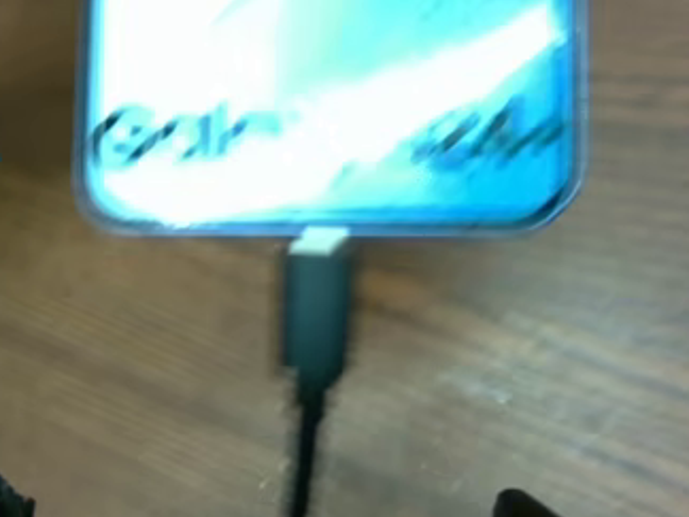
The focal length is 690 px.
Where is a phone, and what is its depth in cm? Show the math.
Location: (332, 52)
Edges: (81, 62), (585, 62)
Size in the image = 585 - 81 = 504 px
Real size ~ 7.5 cm
Distance = focal length * real size / size in the image = 690 * 7.5 / 504 = 10.3 cm
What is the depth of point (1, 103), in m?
0.349
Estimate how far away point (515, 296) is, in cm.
26.3
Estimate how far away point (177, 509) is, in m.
0.273
